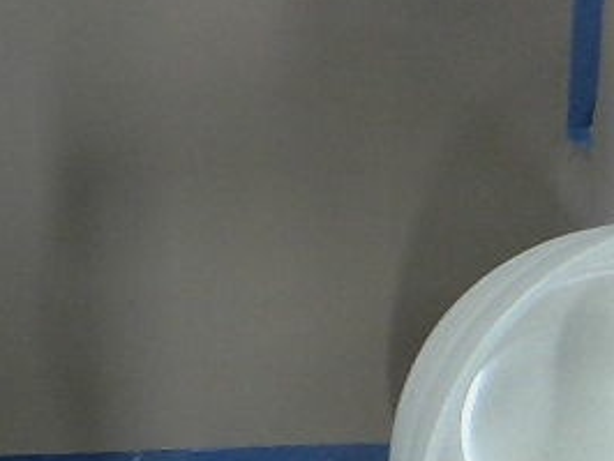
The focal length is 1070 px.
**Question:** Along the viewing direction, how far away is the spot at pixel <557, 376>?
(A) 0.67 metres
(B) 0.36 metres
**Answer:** (B)

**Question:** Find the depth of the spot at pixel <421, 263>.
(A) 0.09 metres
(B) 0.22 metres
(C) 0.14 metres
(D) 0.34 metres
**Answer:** (D)

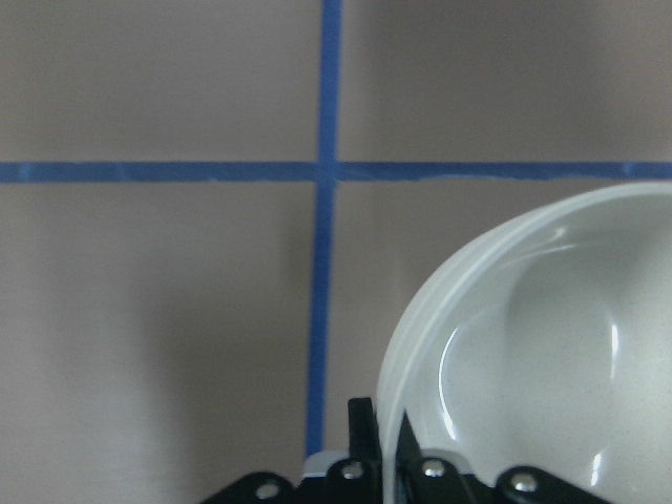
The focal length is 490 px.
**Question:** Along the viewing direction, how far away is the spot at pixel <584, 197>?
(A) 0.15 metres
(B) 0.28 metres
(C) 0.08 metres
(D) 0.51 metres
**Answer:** (A)

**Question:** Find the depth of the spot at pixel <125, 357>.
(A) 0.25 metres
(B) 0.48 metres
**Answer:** (A)

